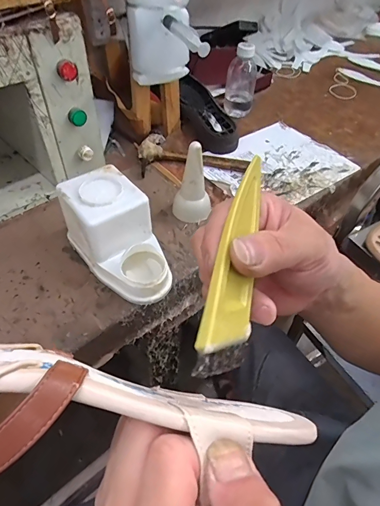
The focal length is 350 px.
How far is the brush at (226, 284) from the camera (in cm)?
19.1
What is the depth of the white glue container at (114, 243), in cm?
53.2
